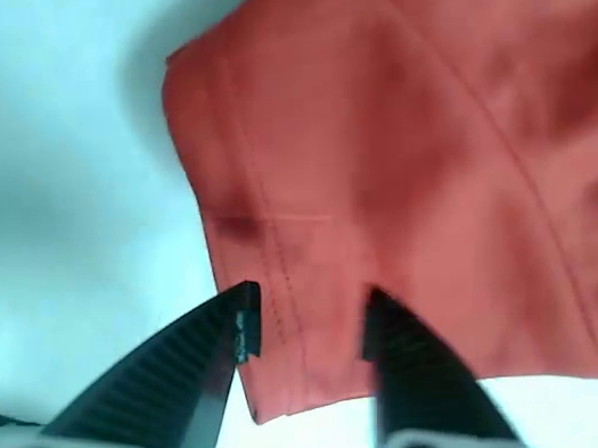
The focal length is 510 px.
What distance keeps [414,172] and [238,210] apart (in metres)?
0.05

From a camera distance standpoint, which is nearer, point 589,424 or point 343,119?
point 343,119

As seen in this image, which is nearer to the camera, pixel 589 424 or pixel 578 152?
pixel 578 152

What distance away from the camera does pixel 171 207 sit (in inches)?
5.58

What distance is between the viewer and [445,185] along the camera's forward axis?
0.14 meters

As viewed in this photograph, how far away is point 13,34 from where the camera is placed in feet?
0.41

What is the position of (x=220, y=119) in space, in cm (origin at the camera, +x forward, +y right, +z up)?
(13.0, -2.0, 2.7)

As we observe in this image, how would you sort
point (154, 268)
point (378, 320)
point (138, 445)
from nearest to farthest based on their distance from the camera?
point (138, 445) < point (378, 320) < point (154, 268)

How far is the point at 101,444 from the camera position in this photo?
77 millimetres

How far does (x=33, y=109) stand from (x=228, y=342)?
0.08m

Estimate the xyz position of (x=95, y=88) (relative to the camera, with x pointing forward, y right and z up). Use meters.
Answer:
(0.130, -0.052, 0.034)

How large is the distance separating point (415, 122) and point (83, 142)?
0.09 metres

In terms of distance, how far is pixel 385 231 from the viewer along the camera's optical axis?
147mm

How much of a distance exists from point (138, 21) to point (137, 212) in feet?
0.16

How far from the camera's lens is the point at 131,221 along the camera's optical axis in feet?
0.47

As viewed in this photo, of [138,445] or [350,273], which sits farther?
[350,273]

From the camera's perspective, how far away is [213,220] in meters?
0.14

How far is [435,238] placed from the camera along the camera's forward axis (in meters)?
0.15

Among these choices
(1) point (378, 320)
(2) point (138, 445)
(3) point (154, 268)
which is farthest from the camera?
(3) point (154, 268)

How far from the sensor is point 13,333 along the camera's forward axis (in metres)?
0.15

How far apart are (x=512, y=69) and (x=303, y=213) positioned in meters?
0.07

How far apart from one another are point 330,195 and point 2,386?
118 millimetres

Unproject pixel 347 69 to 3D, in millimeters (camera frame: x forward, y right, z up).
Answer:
(131, 12, 39)
